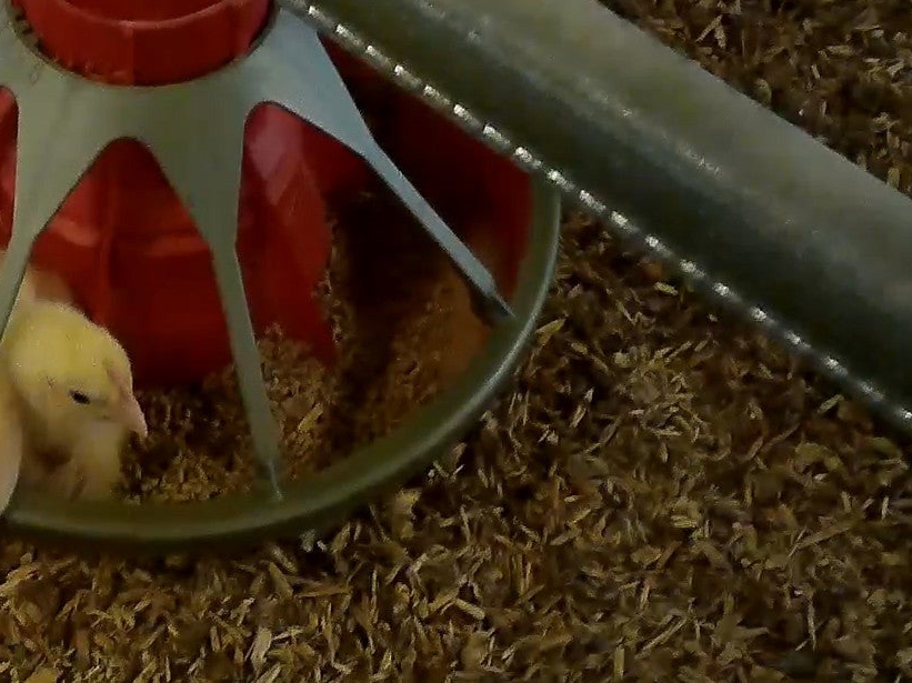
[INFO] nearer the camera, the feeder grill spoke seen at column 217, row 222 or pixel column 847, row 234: pixel column 847, row 234
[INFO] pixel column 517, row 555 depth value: 89.5 cm
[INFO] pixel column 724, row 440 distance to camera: 92.7 cm
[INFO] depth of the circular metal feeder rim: 81.2 cm
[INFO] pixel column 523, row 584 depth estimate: 88.9 cm
